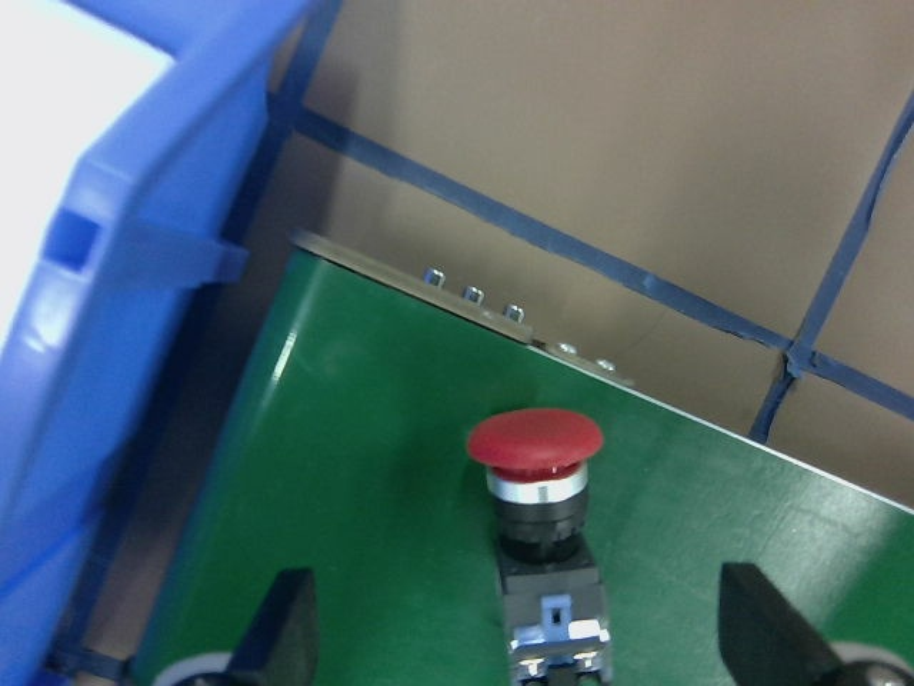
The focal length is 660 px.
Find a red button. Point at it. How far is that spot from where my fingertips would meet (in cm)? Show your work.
Where the fingertips would meet: at (512, 583), depth ≈ 16.0 cm
Red button: at (534, 443), depth ≈ 20.6 cm
Ahead = object depth - fingertip depth = 20.6 - 16.0 = 4.6 cm
Right of the fingertips ≈ 1.1 cm
Down from the fingertips ≈ -2.7 cm
Straight-line distance = sqrt(ahead^2 + right^2 + down^2) = sqrt(4.6^2 + 1.1^2 + (-2.7)^2) = 5.4 cm
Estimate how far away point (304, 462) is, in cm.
20.6
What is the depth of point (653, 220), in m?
0.285
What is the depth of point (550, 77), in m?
0.272
